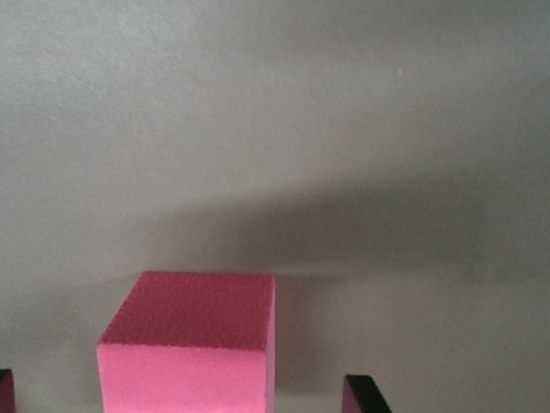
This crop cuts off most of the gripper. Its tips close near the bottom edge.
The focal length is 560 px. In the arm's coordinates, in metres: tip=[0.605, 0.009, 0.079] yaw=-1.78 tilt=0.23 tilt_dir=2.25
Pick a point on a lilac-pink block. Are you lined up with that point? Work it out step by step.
Lilac-pink block: at (185, 350)
Going straight down, the gripper lands at: (196, 351)
Offset right in the image ~ -0.003 m
Offset up in the image ~ 0.001 m
Image right, in the arm's axes = (cos(yaw), sin(yaw)) = (cos(-1.78), sin(-1.78)) = (-0.208, -0.978)
Image up, in the arm's axes = (-sin(yaw), cos(yaw)) = (0.978, -0.208)
Move = offset right * image right + offset up * image up = -0.003 * (-0.208, -0.978) + 0.001 * (0.978, -0.208) = (0.002, 0.003) m
Goal = tip + move = (0.605, 0.009) + (0.002, 0.003) = (0.607, 0.012) m
Distance to move = sqrt(0.002**2 + 0.003**2) = 0.004 m
Lined up (within 0.02 m)? 0.004 < 0.02, so yes
